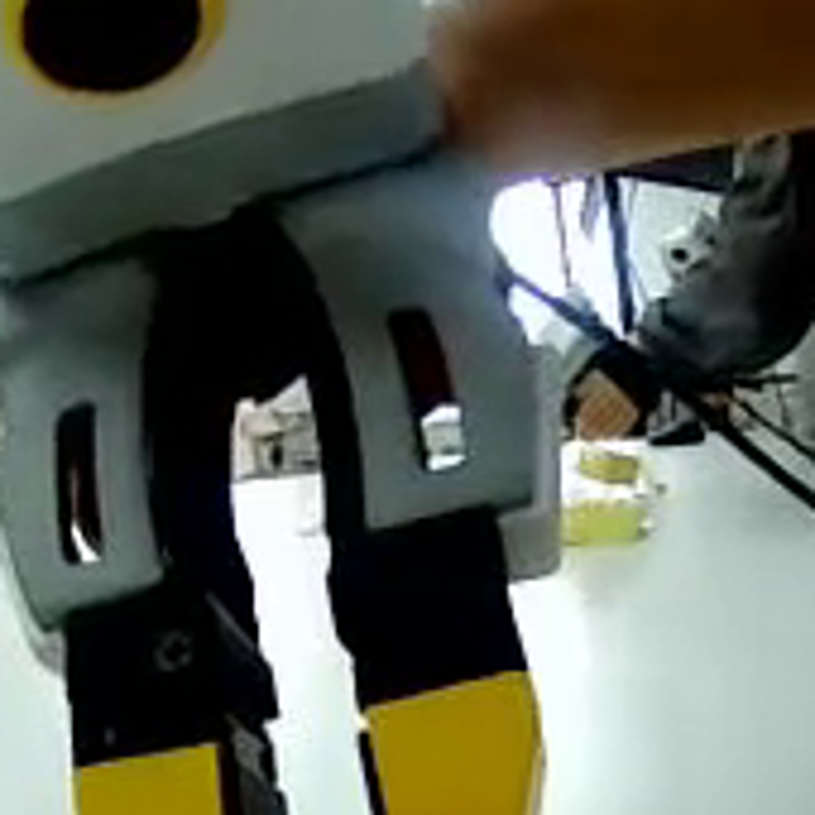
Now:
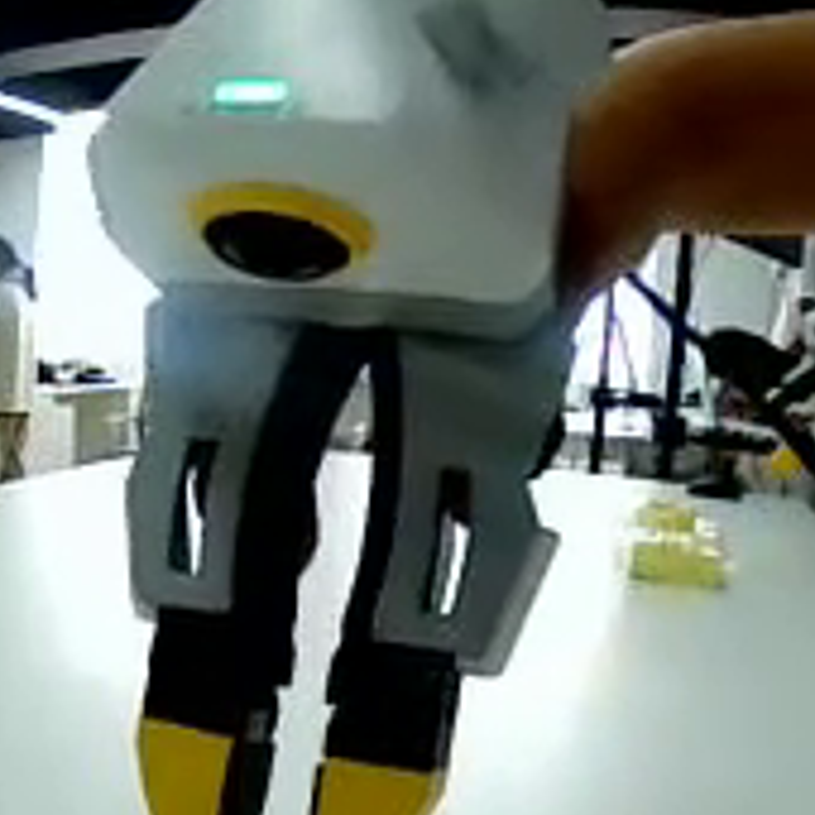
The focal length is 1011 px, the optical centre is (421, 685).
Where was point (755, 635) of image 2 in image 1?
[664, 577]
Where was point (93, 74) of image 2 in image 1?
hidden
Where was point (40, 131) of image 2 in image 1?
out of view
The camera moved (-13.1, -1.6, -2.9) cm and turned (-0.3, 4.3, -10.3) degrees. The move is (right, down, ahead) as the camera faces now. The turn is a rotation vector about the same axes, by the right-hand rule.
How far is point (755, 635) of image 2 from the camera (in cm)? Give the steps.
Match in image 1: (664, 577)
Lens distortion: too large to triangulate
Depth ≈ 78.4 cm
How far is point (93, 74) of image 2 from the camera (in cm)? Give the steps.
Match in image 1: hidden, so can't triangulate
Depth ≈ 503.3 cm
